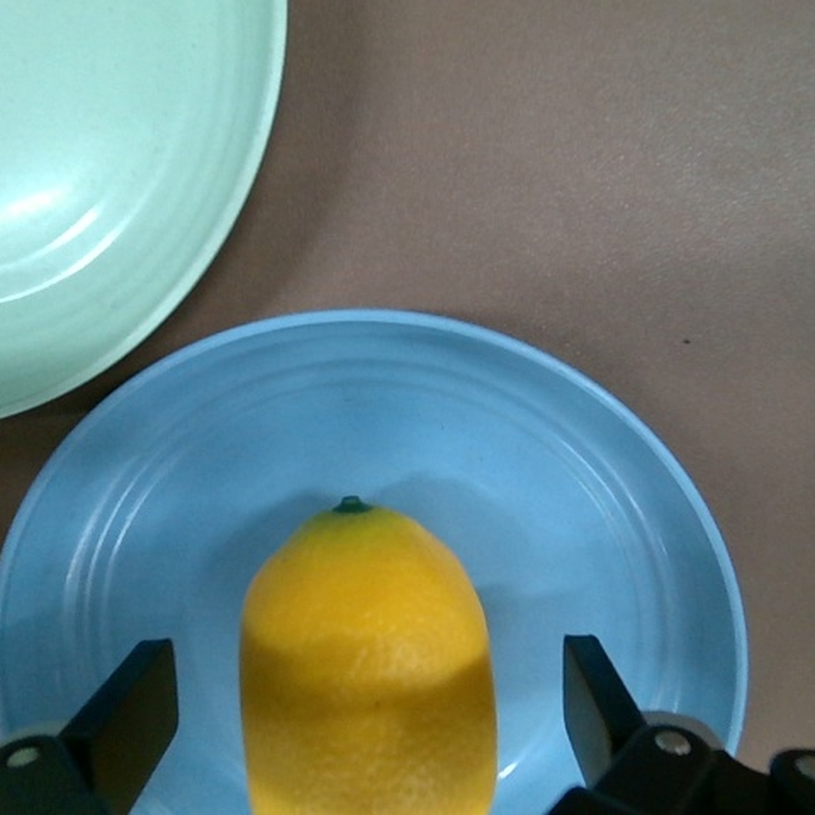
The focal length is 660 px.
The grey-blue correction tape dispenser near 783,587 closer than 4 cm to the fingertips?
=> This photo doesn't show any grey-blue correction tape dispenser.
How far left/right, up/down and in/out from the fingertips is the blue plate near 596,510? Answer in centimeters. Answer in a sentence.
=> Head 5.9 cm to the right, 3.3 cm up and 1.0 cm forward.
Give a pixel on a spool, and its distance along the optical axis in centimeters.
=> I'd need a view that shows the spool, and this one doesn't.
